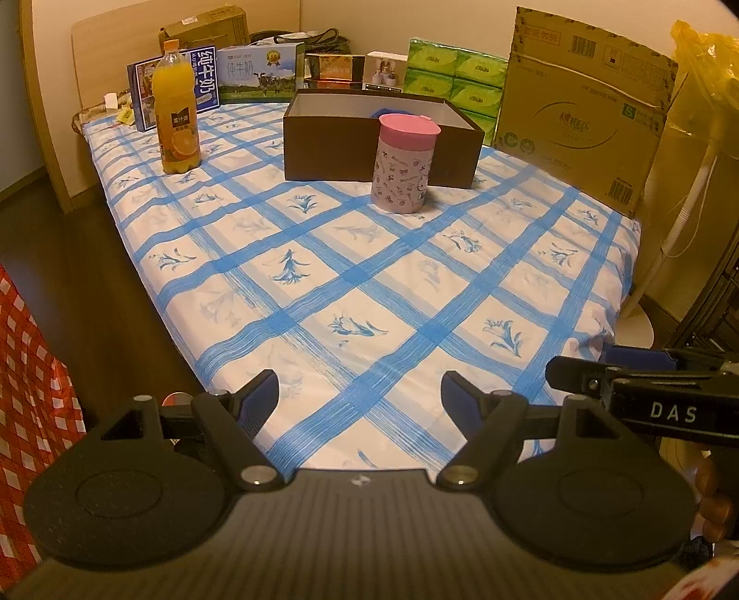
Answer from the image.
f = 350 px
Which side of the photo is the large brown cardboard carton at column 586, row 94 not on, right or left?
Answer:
left
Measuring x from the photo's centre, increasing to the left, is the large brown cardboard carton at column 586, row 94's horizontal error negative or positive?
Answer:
negative
